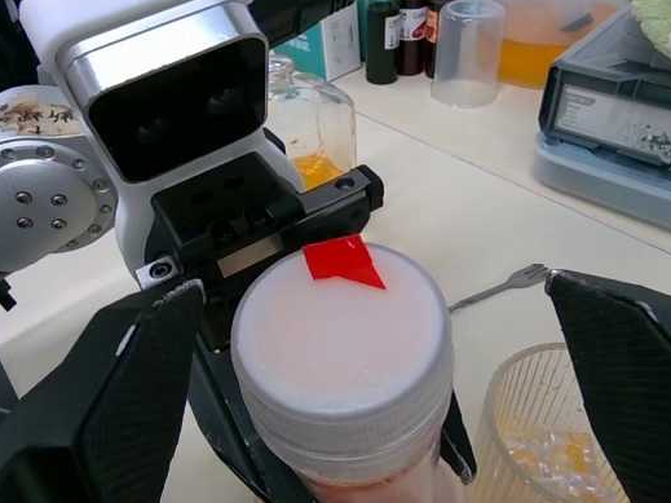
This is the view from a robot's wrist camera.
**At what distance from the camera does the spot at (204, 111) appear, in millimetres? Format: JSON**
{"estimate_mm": 119}

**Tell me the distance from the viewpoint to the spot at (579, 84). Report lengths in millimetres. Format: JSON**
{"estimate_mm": 395}

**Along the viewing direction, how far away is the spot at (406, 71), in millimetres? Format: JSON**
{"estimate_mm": 601}

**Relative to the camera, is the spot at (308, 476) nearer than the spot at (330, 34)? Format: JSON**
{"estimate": true}

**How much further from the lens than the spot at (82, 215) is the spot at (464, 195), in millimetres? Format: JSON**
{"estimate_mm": 235}

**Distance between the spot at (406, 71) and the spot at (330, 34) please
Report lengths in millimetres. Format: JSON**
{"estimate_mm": 100}

